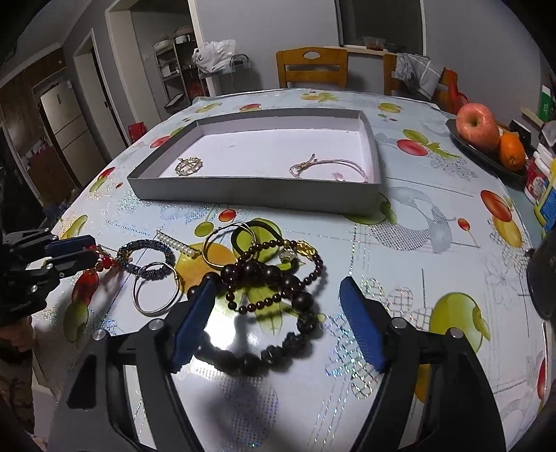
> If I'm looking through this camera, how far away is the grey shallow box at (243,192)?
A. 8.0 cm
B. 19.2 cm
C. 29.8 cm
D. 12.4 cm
B. 19.2 cm
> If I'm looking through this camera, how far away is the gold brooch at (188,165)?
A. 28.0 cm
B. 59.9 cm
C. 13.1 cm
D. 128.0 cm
A. 28.0 cm
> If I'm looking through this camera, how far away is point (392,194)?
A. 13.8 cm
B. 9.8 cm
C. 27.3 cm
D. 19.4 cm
D. 19.4 cm
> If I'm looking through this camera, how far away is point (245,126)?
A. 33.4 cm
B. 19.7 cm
A. 33.4 cm
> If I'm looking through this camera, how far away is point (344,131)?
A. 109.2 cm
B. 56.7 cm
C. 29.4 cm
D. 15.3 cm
C. 29.4 cm
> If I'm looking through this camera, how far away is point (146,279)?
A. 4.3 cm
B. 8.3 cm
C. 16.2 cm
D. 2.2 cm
C. 16.2 cm
